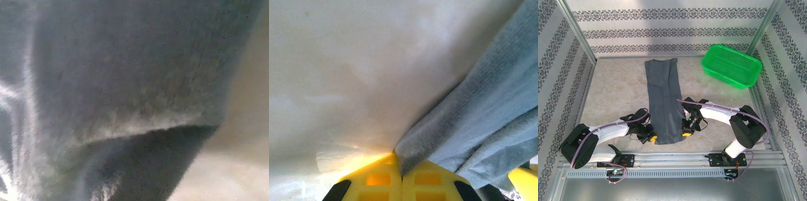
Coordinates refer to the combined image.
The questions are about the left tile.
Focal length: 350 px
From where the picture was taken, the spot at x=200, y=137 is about 9.0cm away.
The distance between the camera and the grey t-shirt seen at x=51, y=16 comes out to 7.9cm.
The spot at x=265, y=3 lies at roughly 6.6cm from the camera.
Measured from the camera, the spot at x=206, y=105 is 8.2cm away.
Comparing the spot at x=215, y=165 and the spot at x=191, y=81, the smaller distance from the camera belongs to the spot at x=191, y=81.
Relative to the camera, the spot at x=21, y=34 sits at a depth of 8.5cm.
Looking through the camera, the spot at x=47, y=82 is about 8.9cm away.
